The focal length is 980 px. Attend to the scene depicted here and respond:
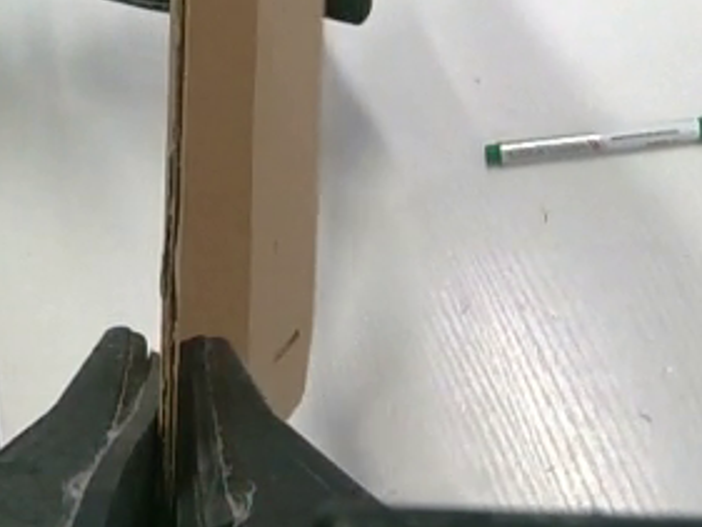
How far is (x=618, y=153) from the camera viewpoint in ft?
1.672

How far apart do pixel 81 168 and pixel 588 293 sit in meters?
0.292

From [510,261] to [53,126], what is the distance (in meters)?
0.288

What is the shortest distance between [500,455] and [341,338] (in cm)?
9.3

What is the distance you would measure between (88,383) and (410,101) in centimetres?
45.0

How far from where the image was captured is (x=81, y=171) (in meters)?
0.568

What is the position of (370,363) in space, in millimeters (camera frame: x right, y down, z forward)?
(8, 48, 482)

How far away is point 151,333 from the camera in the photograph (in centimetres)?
51.0

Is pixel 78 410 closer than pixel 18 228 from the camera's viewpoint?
Yes

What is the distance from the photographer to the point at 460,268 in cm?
49.6

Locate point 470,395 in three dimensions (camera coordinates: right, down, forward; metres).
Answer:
(0.053, 0.060, 0.467)

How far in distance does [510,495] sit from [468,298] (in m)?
0.095

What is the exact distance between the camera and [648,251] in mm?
485

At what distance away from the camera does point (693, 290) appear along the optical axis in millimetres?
473

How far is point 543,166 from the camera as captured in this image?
0.514 metres

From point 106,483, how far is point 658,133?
18.15 inches

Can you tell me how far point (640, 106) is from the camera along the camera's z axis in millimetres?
519

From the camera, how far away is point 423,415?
46.7cm

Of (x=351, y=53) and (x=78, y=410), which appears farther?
(x=351, y=53)

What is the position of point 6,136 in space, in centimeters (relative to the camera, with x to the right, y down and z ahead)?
(-21.6, -8.0, 59.1)
